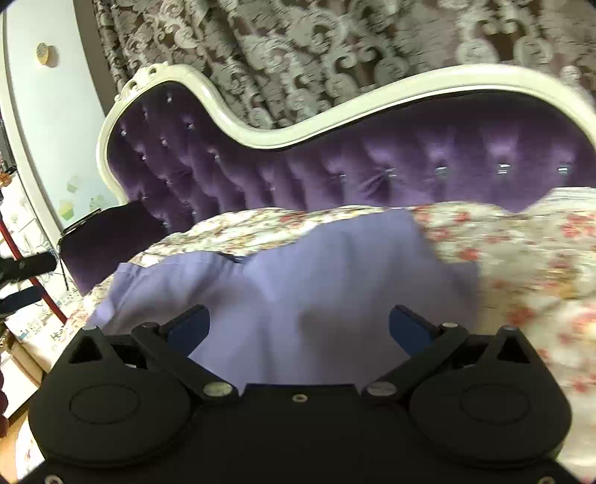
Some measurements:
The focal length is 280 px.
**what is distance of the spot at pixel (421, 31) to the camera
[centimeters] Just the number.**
29.8

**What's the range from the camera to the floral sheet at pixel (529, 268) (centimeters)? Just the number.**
20.4

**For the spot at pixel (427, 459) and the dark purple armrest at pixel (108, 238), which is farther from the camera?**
dark purple armrest at pixel (108, 238)

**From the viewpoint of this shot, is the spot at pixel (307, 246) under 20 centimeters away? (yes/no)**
no

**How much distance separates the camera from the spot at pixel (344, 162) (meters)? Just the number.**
0.468

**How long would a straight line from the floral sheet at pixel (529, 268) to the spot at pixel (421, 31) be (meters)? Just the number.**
0.360

